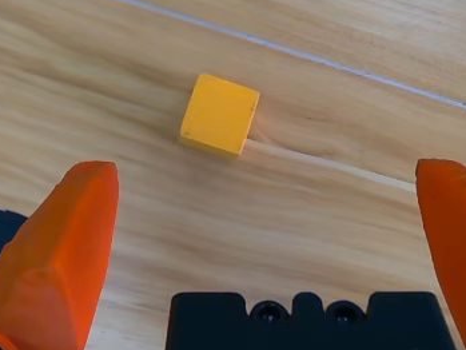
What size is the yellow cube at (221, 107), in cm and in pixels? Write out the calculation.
True size ≈ 4.3 cm
Endpoints: (207, 150), (230, 82)
Size in pixels = √((230 − 207)² + (150 − 82)²) = 72 px
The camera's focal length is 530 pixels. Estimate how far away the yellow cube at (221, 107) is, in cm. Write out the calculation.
Distance = focal length × true size ÷ size in pixels = 530 × 4.3 ÷ 72 = 31.7 cm
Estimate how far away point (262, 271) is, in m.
0.344
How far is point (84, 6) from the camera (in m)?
0.344
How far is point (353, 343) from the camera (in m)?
0.075
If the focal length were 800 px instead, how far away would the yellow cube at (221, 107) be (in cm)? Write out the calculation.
Distance = focal length × true size ÷ size in pixels = 800 × 4.3 ÷ 72 = 47.8 cm
